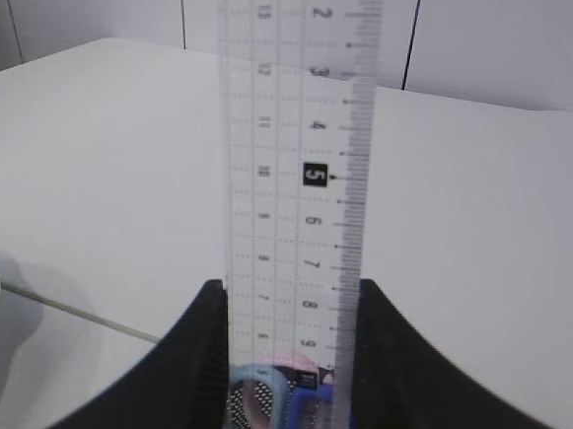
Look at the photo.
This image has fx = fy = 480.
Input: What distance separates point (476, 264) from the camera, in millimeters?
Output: 384 mm.
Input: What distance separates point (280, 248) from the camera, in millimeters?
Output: 104 mm.
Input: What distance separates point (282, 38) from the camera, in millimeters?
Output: 91 mm.
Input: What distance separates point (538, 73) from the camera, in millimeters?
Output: 675 mm.
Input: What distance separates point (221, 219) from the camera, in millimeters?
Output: 426 mm.
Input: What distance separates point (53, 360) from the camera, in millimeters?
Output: 300 mm.
